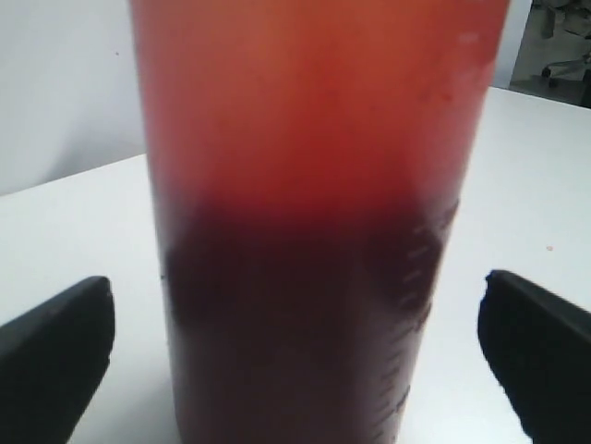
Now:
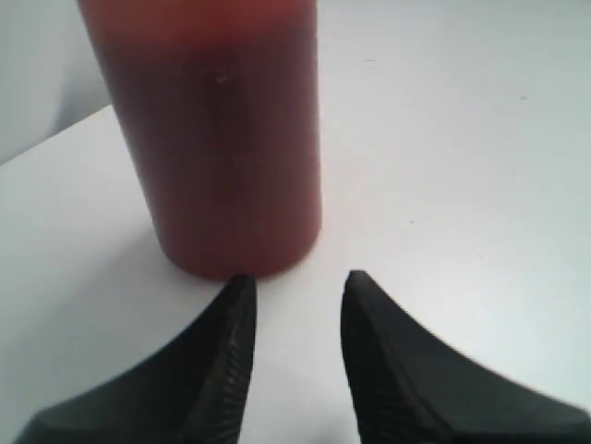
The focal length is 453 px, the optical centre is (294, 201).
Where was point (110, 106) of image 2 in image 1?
[116, 166]
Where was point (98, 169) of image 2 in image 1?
[65, 230]
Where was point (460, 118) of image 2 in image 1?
[469, 259]
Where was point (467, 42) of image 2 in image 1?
[506, 173]
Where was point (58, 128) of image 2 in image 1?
[56, 176]
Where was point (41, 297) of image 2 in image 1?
out of view
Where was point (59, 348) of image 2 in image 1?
out of view
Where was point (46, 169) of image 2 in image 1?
[18, 218]
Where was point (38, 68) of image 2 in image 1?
[47, 118]
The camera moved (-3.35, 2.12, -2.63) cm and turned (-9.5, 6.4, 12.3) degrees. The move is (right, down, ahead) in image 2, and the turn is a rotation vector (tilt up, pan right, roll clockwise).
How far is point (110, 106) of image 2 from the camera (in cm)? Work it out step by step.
In image 1: (116, 166)
Lens distortion: small
With the camera's turn undone = (116, 166) rotated by (9.5, -6.4, -12.3) degrees = (38, 133)
Shift in x = 38 − 110 = -72 px
Pixels from centre = 38 − 294 = -256 px
Depth = (focal length × move right − pixels from centre × move ahead) ÷ shift = (453 × (-3.35) − (-256) × (-2.63)) ÷ (-72) = (-1517.55 − 673.28) ÷ (-72) = -2190.83 ÷ (-72) = 30.4 cm
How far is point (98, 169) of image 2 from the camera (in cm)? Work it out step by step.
In image 1: (65, 230)
Lens distortion: small
With the camera's turn undone = (65, 230) rotated by (9.5, -6.4, -12.3) degrees = (4, 211)
Shift in x = 4 − 98 = -94 px
Pixels from centre = 4 − 294 = -290 px
Depth = (focal length × move right − pixels from centre × move ahead) ÷ shift = (453 × (-3.35) − (-290) × (-2.63)) ÷ (-94) = (-1517.55 − 762.7) ÷ (-94) = -2280.25 ÷ (-94) = 24.3 cm
